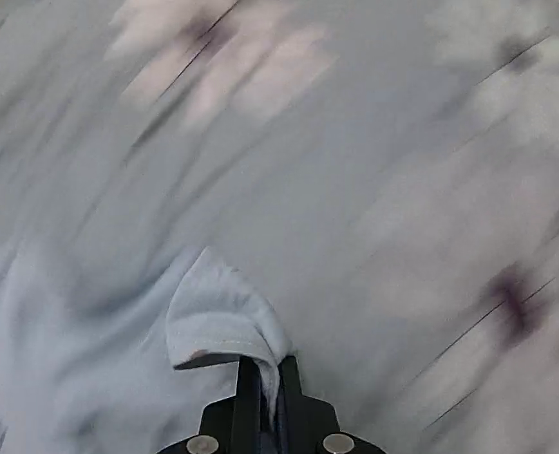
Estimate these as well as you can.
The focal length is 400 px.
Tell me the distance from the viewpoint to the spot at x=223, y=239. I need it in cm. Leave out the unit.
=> 26
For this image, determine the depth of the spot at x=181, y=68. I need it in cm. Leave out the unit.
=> 33
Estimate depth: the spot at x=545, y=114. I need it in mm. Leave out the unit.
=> 263
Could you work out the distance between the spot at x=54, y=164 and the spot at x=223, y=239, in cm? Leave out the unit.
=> 20
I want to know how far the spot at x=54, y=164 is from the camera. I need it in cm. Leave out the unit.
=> 33
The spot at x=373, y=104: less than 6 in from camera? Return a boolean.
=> False
